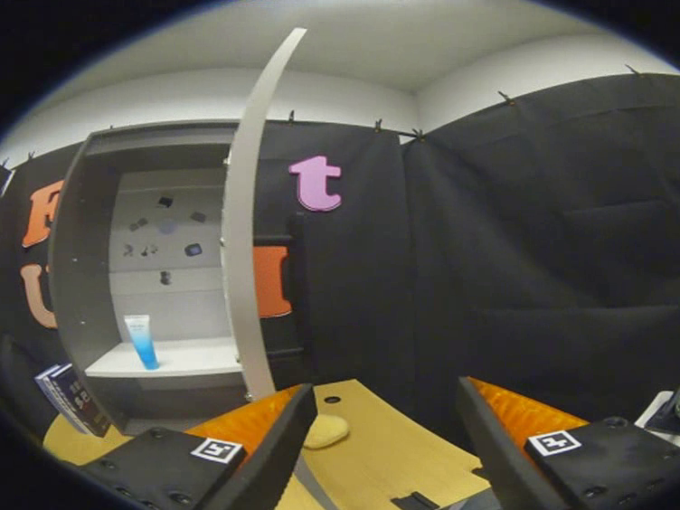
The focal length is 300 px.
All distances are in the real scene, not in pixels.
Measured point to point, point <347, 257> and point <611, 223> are 104.6 centimeters apart.
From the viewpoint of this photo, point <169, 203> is 79.6 centimeters away.
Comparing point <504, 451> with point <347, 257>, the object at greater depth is point <347, 257>.
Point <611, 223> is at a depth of 66.6 centimeters.
